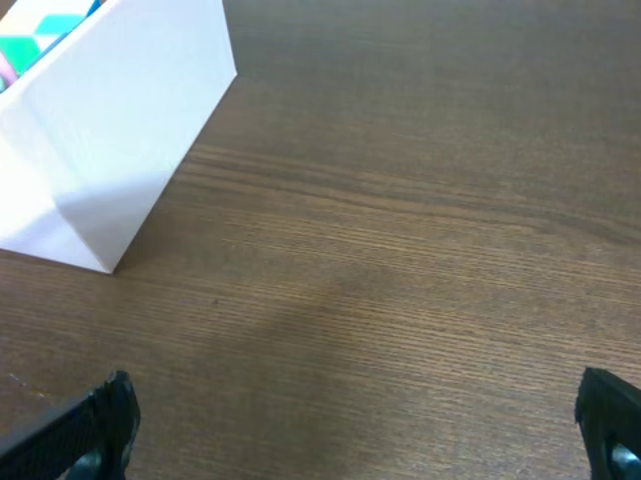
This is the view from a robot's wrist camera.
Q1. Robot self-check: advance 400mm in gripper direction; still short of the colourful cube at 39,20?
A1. no

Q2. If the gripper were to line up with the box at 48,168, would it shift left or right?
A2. left

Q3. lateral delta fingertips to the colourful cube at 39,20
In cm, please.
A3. left 19.7

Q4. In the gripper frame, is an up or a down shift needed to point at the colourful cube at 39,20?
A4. up

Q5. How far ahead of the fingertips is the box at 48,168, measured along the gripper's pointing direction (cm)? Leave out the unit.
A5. 9.6

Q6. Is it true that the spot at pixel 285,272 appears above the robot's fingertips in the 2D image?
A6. yes

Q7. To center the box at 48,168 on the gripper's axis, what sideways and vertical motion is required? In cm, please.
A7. left 12.0 / up 2.5

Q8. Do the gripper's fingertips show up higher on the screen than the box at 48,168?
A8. no

